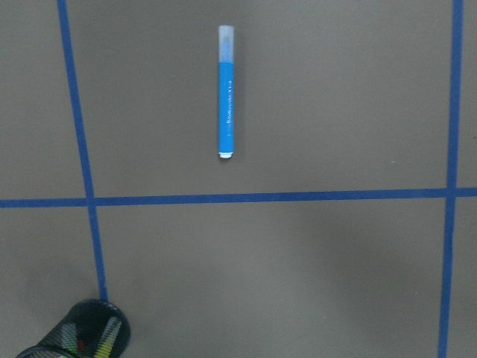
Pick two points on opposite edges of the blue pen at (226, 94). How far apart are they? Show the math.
Physical size ≈ 13.3 cm
Endpoints: (226, 25), (226, 158)
Size in the image = 158 - 25 = 133 px
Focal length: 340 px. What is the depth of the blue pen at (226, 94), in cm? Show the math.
Distance = focal length * physical size / size in the image = 340 * 13.3 / 133 = 34.0 cm
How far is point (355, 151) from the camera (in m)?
0.360
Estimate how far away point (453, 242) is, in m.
0.368
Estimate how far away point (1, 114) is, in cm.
38.7
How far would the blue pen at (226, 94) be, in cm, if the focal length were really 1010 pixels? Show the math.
Distance = focal length * physical size / size in the image = 1010 * 13.3 / 133 = 101.0 cm
